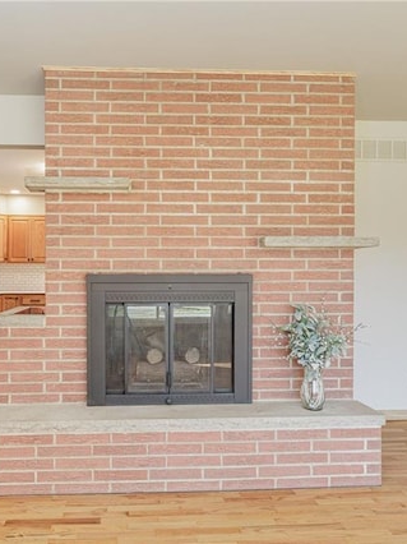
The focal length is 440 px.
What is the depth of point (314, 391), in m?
2.50
